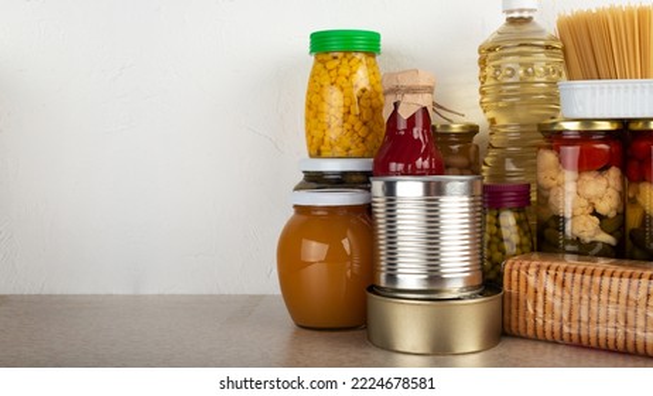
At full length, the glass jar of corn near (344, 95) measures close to 4.3 in.
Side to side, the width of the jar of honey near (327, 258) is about 3.0 in.
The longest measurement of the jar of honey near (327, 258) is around 4.5 in.
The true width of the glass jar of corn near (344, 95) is 2.6 in.
